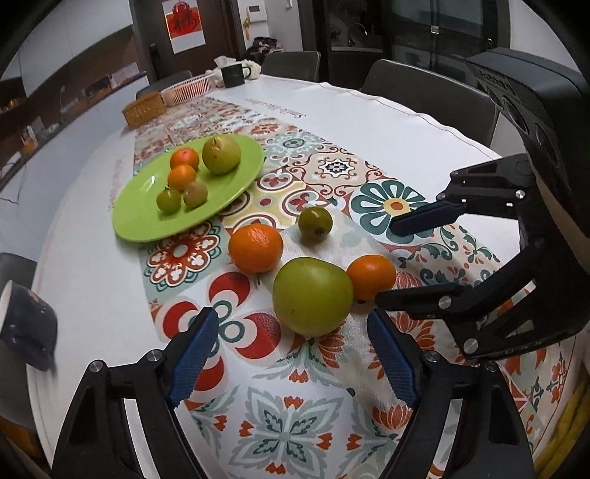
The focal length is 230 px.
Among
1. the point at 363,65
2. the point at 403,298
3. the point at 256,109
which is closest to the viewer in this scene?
the point at 403,298

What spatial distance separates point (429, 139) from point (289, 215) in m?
0.30

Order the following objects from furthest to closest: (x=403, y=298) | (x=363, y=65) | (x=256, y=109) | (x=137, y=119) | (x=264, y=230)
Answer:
(x=363, y=65), (x=137, y=119), (x=256, y=109), (x=264, y=230), (x=403, y=298)

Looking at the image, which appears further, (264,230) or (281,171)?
(281,171)

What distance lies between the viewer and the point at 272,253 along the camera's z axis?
0.519 feet

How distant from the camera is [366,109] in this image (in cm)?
39.4

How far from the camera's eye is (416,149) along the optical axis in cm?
28.2

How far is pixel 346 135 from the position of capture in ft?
1.02

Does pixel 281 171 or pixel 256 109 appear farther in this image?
pixel 256 109

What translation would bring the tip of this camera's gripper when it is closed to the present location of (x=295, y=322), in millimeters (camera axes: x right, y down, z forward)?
(2, 5, -11)

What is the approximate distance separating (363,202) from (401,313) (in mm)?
116

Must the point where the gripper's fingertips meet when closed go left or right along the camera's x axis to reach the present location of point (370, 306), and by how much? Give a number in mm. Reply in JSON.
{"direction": "right", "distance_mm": 56}

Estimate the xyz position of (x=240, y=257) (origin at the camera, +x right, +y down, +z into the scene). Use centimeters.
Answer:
(-3.6, 0.5, 15.4)

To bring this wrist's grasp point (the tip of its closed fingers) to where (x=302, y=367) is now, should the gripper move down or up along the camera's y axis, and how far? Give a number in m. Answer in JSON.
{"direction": "down", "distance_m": 0.040}

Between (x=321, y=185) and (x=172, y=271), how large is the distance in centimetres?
17.5

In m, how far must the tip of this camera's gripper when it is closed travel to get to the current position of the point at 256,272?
0.04

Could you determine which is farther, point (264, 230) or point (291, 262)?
point (264, 230)

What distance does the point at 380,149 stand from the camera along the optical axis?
0.921 feet

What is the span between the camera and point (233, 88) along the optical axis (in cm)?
68.4

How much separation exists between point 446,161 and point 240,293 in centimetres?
32.6

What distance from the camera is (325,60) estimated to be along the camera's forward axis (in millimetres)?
1419

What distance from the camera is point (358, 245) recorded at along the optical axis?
0.18 meters

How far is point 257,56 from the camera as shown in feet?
4.96

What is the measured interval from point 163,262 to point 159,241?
0.106ft

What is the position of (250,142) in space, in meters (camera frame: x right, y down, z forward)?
(-0.056, -0.147, 0.280)

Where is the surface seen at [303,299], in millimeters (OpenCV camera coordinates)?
(6, 25, 116)

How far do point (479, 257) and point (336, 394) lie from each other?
0.18 metres
